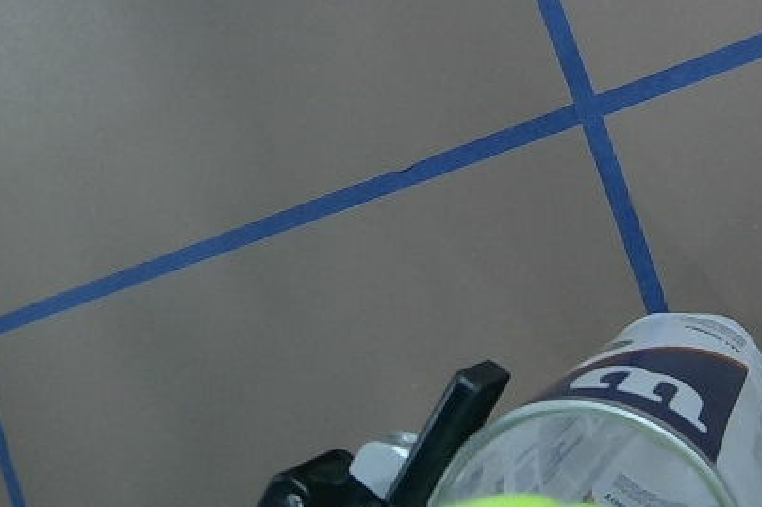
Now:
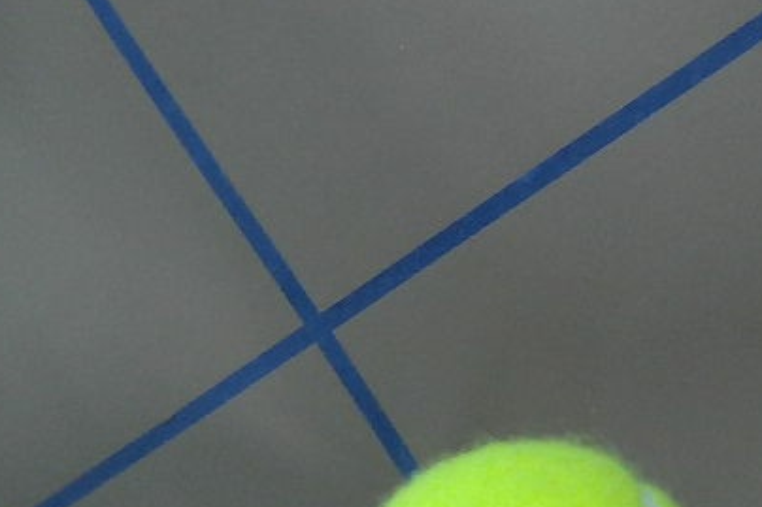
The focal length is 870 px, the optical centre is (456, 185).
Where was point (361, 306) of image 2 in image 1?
[641, 97]
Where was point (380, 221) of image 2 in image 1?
[687, 13]
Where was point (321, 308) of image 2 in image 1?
[598, 90]
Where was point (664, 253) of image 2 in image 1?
out of view
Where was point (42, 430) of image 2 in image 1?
[271, 152]
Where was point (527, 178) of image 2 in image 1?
out of view
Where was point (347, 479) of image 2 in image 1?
[577, 269]
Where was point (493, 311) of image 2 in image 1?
out of view
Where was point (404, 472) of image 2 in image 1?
[640, 275]
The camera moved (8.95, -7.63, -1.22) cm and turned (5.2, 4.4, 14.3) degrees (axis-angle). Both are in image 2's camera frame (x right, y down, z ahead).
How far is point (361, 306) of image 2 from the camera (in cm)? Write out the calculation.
In image 1: (641, 97)
Lens distortion: small
Without the rotation = (641, 97) rotated by (-5.2, -4.4, -14.3) degrees = (555, 142)
Shift in x = 555 − 361 = 194 px
Pixels from centre = 555 − 456 = 99 px
Depth = (focal length × move right − pixels from centre × move ahead) / shift = (870 × 8.95 − 99 × (-1.22)) / 194 = (7786.5 − (-120.78)) / 194 = 7907.28 / 194 = 40.8 cm
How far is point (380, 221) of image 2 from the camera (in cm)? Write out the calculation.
In image 1: (687, 13)
Lens distortion: small
Without the rotation = (687, 13) rotated by (-5.2, -4.4, -14.3) degrees = (576, 53)
Shift in x = 576 − 380 = 196 px
Pixels from centre = 576 − 456 = 120 px
Depth = (focal length × move right − pixels from centre × move ahead) / shift = (870 × 8.95 − 120 × (-1.22)) / 196 = (7786.5 − (-146.4)) / 196 = 7932.9 / 196 = 40.5 cm
